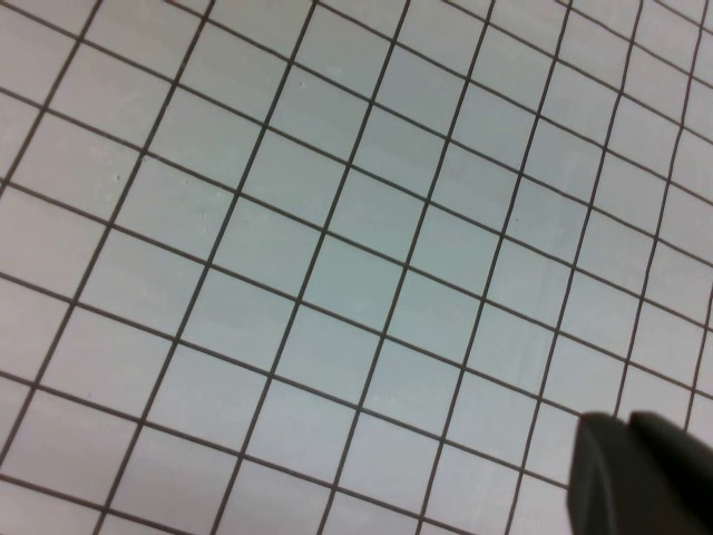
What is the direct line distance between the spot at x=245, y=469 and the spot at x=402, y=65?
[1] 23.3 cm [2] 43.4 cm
1
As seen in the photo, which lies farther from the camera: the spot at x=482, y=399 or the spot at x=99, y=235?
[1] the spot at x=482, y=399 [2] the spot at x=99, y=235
1
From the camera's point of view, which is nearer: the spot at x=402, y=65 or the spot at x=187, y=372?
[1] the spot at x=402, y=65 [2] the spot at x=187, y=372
2
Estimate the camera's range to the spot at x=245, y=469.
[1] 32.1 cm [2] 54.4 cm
1
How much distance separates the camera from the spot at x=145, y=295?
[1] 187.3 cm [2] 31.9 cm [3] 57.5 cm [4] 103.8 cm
2
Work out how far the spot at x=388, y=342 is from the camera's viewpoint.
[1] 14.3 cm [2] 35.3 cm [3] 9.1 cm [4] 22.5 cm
2
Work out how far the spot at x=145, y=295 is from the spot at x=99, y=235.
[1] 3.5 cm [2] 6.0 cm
1
